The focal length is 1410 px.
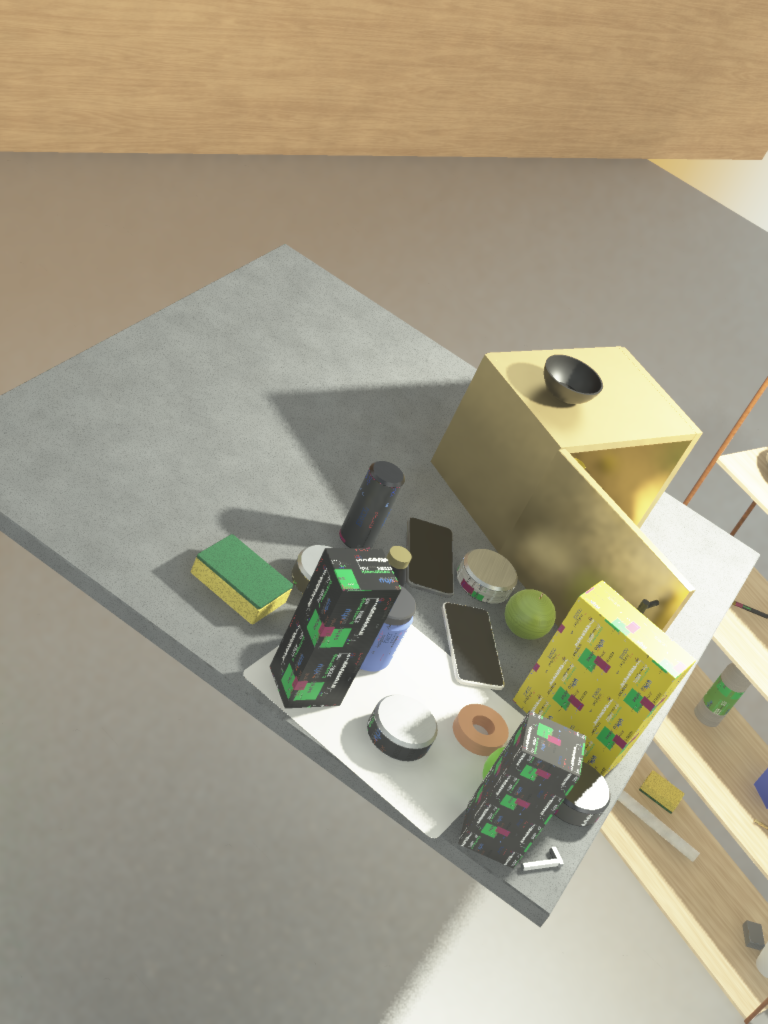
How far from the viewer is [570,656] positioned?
1826mm

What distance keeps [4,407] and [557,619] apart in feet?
2.764

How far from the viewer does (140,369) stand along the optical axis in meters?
2.152

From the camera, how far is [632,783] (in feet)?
10.524

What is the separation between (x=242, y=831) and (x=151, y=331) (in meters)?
1.034

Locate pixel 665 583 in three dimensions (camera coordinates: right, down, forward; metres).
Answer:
(0.376, 0.096, 1.892)

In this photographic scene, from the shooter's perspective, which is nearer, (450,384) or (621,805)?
(450,384)

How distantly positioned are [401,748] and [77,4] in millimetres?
2992

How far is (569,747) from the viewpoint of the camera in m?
1.615

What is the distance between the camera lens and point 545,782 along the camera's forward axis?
160.2 cm

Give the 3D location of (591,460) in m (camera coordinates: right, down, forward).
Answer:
(0.347, -0.086, 2.363)

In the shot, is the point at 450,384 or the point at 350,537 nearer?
the point at 350,537

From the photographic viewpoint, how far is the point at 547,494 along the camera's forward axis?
6.665 ft

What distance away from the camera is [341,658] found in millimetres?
1716

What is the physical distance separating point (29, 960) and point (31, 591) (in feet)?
2.810

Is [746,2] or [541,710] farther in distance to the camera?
[746,2]

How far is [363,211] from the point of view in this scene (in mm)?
4773

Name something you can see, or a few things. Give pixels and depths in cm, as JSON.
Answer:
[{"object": "hex key", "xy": [545, 863], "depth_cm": 171.1}, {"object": "sponge", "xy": [241, 578], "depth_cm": 184.4}]
